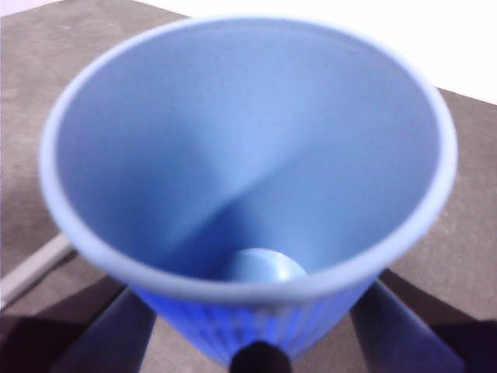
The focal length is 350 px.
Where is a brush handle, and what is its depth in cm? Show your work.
Position in the image: (31, 271)
Endpoints: (23, 262), (38, 279)
Size in the image = √((38 − 23)² + (279 − 262)²) = 23 px
Physical size ≈ 2.0 cm
Depth = focal length × physical size / size in the image = 350 × 2.0 / 23 = 30.4 cm
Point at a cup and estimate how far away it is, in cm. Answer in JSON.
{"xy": [248, 156], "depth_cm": 12.1}
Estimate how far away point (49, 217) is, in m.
0.35
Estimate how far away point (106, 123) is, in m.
0.08
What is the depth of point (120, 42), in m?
0.67
